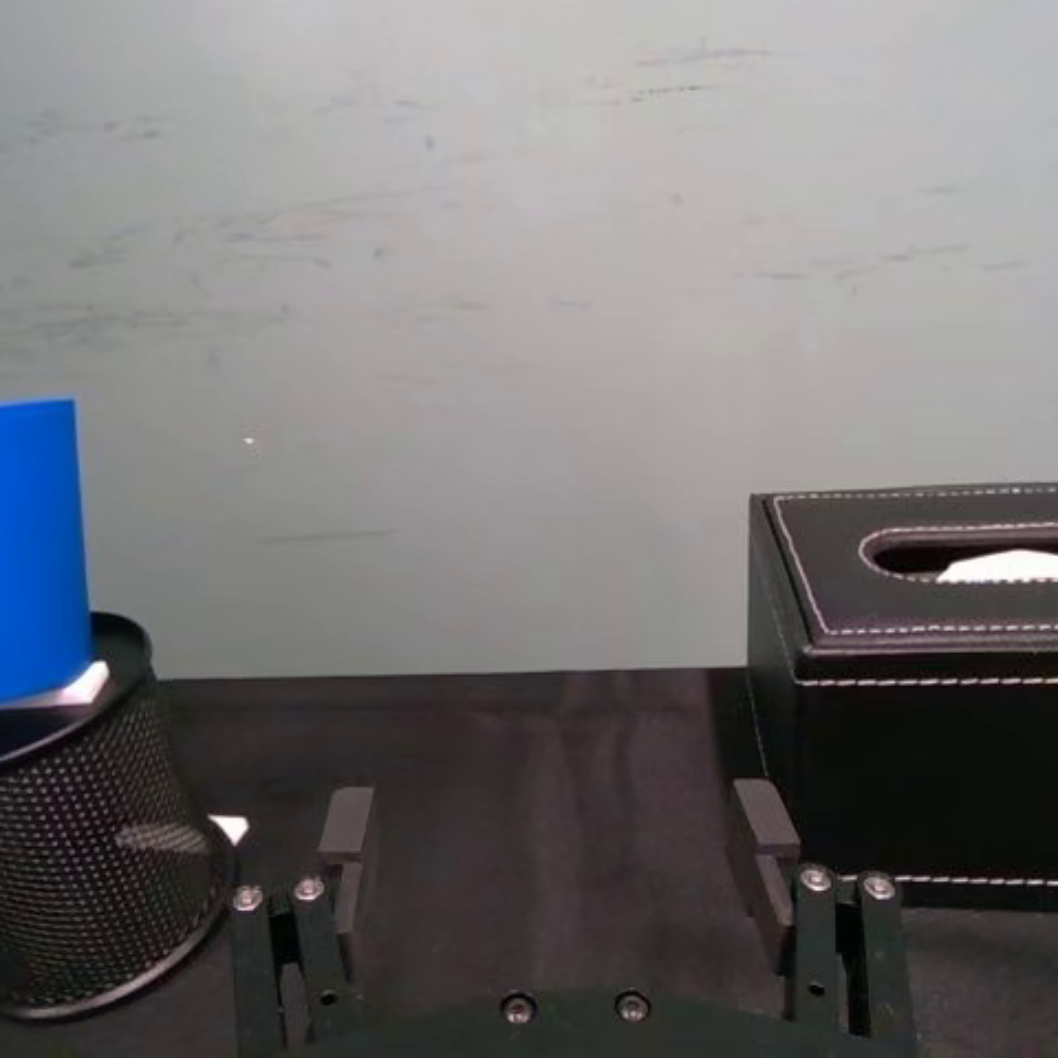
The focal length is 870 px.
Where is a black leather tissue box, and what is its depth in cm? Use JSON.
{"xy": [988, 682], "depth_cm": 24.0}
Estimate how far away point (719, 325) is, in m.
0.641
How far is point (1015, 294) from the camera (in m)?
0.614
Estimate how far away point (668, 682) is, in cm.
40.2
